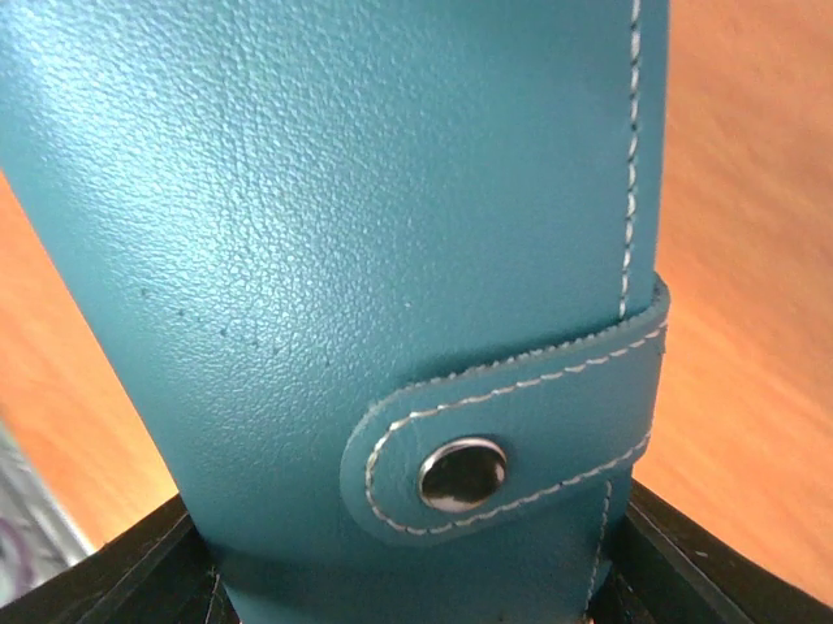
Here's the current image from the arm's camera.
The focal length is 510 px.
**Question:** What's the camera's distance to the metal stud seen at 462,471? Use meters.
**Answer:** Around 0.06 meters.

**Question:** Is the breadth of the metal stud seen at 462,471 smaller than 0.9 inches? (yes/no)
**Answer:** Yes.

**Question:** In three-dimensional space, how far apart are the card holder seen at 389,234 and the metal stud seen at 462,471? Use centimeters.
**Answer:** Around 3 centimeters.

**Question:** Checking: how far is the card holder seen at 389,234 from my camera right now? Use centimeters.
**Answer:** Around 5 centimeters.

